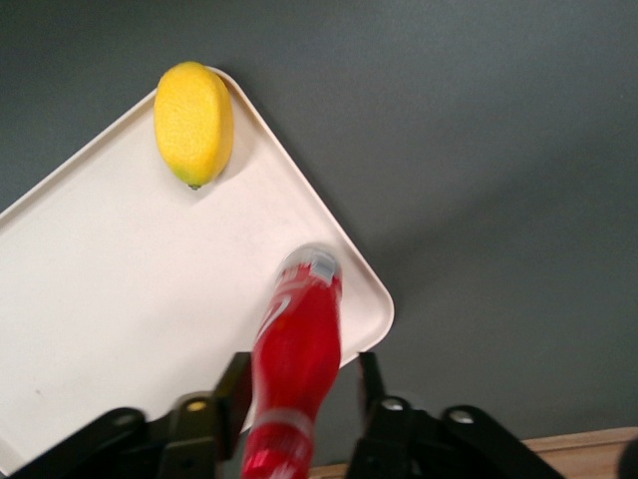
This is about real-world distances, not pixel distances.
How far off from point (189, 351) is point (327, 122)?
8.69 inches

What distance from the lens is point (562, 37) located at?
0.938 feet

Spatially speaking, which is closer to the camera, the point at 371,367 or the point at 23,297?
the point at 371,367

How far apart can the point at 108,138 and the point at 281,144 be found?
0.430 ft

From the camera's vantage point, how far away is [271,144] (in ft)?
0.962

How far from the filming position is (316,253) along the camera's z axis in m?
0.290

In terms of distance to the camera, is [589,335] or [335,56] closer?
[335,56]

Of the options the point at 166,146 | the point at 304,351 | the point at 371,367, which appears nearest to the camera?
the point at 371,367

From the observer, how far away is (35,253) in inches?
12.01

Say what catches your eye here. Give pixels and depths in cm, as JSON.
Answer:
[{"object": "coke bottle", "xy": [297, 360], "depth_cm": 15.0}]

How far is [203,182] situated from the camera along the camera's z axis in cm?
26.6

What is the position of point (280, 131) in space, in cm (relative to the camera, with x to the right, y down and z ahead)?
(-3.3, -8.3, 29.3)

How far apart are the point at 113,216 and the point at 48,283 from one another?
8.0cm

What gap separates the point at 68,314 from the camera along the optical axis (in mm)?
316

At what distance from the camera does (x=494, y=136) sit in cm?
29.9

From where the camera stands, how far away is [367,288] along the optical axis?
317 millimetres

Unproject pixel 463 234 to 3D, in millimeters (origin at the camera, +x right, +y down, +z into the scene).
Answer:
(114, -5, 313)

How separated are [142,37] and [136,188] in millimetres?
110
